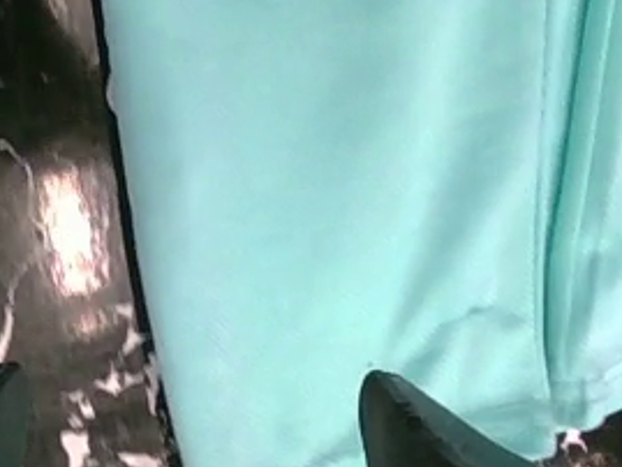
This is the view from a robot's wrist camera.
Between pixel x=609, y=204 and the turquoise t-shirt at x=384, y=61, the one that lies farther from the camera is pixel x=609, y=204.
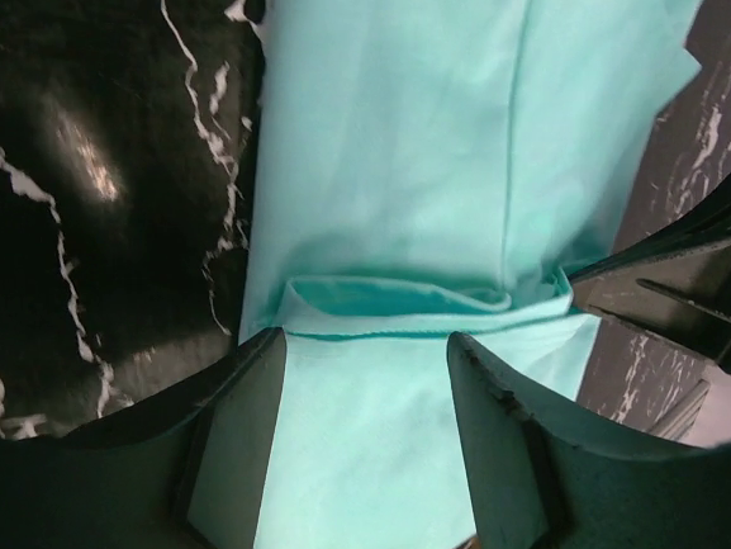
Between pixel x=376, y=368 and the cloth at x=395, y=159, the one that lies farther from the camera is pixel x=376, y=368.
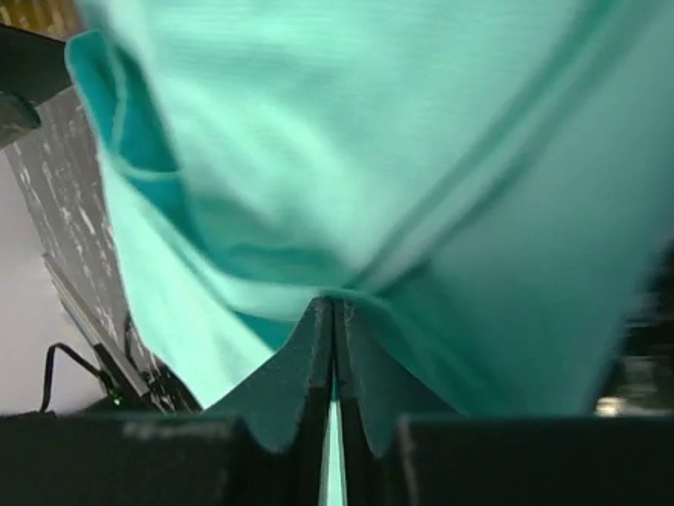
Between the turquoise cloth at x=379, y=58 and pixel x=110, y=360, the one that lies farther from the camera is pixel x=110, y=360.
